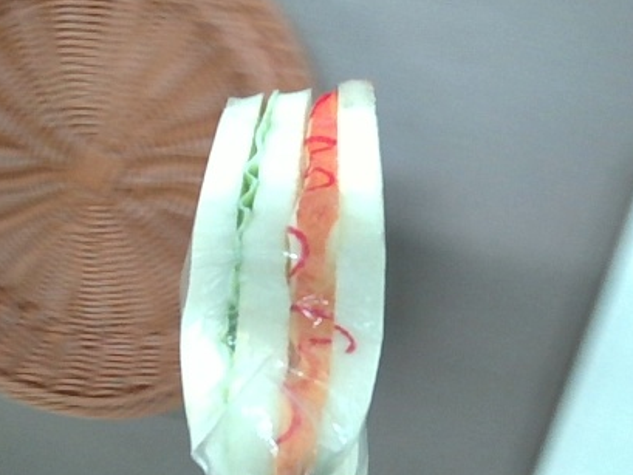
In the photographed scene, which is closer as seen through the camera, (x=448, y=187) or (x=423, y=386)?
(x=448, y=187)

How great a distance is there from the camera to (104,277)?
0.392 meters

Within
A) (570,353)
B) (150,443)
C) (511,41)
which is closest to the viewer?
(511,41)

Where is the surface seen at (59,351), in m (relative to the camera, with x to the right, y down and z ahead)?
(-0.168, 0.075, 0.387)

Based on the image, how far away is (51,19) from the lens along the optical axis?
36.7 centimetres

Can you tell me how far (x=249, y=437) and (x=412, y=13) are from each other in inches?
11.39

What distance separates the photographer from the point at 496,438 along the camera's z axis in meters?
0.388

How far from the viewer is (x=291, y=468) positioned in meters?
0.126

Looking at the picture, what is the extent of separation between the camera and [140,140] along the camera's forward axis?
372mm

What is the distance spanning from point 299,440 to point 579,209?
28.6cm

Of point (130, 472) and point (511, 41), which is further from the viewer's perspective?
point (130, 472)

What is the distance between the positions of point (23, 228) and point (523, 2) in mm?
335

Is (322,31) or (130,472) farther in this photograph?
(130,472)

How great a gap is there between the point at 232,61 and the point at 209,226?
21.6cm

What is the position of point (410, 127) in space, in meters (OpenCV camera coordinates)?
(0.056, -0.065, 0.362)

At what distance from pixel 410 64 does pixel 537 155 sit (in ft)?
0.301

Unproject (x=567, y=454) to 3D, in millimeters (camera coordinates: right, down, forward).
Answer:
(164, 142, 381)

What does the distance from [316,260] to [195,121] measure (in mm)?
239

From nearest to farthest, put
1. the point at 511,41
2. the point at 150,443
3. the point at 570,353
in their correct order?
the point at 511,41 < the point at 570,353 < the point at 150,443

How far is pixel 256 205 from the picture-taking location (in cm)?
15.9

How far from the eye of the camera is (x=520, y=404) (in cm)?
38.2

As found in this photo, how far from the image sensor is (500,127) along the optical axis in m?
0.356

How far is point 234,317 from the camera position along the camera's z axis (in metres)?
0.143
